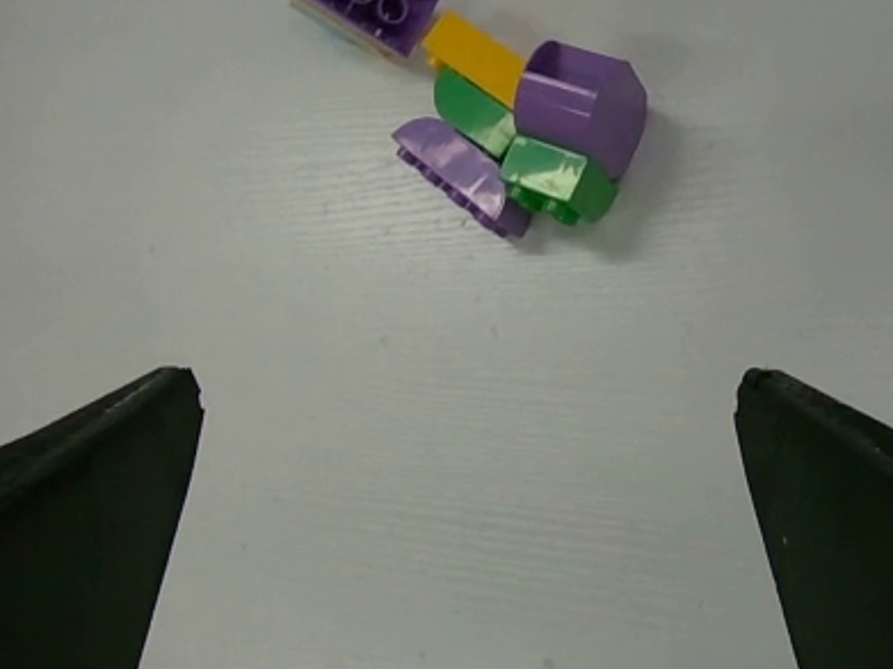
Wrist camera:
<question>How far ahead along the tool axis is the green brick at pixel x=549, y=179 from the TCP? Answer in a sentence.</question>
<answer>Along the gripper's pointing direction, the green brick at pixel x=549, y=179 lies ahead of the fingertips by 6.2 inches.</answer>
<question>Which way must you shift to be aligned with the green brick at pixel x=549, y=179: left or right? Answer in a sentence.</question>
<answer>With respect to the fingers, the green brick at pixel x=549, y=179 is located on the right.</answer>
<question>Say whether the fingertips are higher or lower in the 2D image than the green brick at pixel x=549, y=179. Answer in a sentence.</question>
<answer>The fingertips are lower in the 2D image.</answer>
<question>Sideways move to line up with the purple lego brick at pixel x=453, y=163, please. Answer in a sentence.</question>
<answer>The TCP must translate sideways to align with the purple lego brick at pixel x=453, y=163, by 0.2 inches to the left.</answer>
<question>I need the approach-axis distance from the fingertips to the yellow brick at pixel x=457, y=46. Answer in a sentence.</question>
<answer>The forward distance from the fingertips along the tool axis to the yellow brick at pixel x=457, y=46 is 9.1 inches.</answer>
